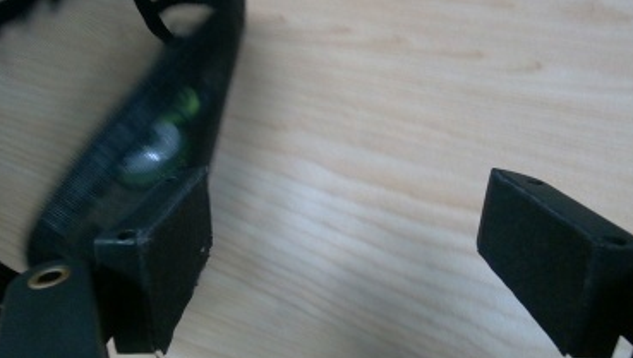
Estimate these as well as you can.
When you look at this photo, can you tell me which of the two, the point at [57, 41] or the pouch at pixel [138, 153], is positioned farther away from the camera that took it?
I think the point at [57, 41].
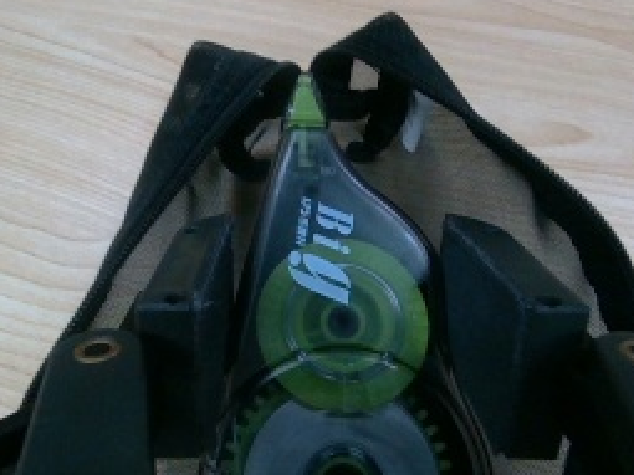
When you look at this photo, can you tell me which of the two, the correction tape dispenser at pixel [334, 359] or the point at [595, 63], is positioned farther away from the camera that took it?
I think the point at [595, 63].
